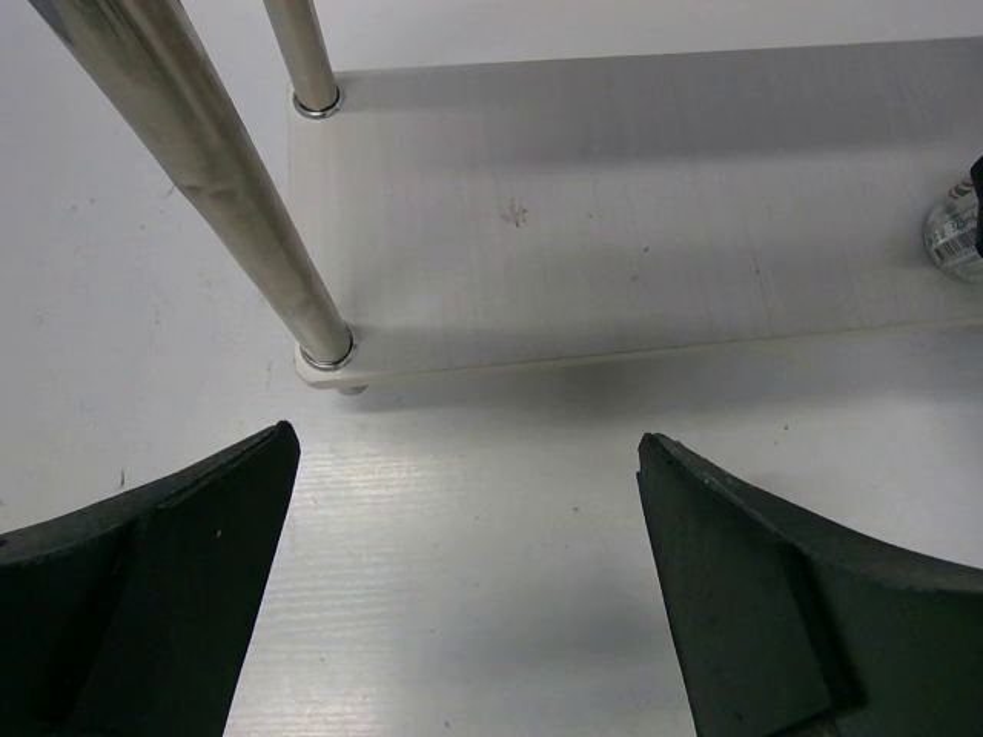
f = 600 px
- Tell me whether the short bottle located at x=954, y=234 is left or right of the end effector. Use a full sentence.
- In the photo, the short bottle located at x=954, y=234 is found to the right of the gripper.
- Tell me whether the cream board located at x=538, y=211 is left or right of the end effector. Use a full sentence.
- In the photo, the cream board located at x=538, y=211 is found to the right of the gripper.
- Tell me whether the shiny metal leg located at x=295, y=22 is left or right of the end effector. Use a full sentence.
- In the photo, the shiny metal leg located at x=295, y=22 is found to the left of the gripper.
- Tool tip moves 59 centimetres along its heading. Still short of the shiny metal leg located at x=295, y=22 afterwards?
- No
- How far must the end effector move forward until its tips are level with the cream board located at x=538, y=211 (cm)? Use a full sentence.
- The along-axis distance from the fingertips to the cream board located at x=538, y=211 works out to 21.6 centimetres.
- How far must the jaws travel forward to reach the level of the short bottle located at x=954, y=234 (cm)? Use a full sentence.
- The fingertips would come level with the short bottle located at x=954, y=234 after a forward move of 19.8 centimetres.
